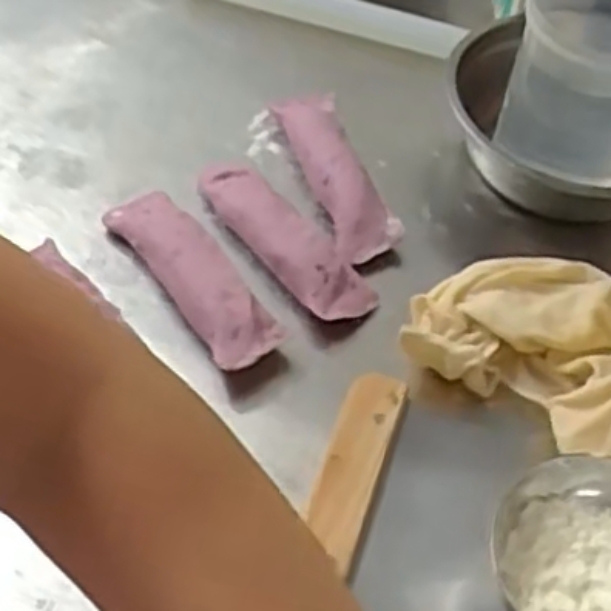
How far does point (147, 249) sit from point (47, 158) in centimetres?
11.6

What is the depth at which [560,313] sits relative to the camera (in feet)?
1.805

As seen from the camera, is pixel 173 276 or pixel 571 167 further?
pixel 571 167

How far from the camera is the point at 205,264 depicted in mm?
566

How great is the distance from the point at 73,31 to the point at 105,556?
55.1 centimetres

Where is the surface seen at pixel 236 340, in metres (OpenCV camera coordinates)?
(-0.039, 0.020, 0.531)

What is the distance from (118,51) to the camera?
2.387 ft

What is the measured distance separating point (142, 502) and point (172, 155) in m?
0.419

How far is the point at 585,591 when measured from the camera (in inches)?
18.05

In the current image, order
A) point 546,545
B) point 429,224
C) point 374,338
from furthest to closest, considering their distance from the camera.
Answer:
point 429,224
point 374,338
point 546,545

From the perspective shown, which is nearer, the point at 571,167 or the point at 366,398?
the point at 366,398

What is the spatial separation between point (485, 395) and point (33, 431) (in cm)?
32.8

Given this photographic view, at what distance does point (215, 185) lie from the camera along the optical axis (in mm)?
630

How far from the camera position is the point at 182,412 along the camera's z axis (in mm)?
294

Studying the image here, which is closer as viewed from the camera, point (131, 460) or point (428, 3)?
point (131, 460)

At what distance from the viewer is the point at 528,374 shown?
1.849 feet

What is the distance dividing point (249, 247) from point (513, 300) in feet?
0.559

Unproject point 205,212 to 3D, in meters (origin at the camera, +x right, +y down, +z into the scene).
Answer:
(-0.067, -0.062, 0.631)

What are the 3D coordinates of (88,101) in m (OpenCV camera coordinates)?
(-0.158, -0.149, 0.693)

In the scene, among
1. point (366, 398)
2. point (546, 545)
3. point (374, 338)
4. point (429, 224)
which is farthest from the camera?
point (429, 224)

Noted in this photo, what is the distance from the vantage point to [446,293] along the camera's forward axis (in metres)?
0.559

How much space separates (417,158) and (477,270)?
15.2 centimetres

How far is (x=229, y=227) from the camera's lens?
24.01 inches
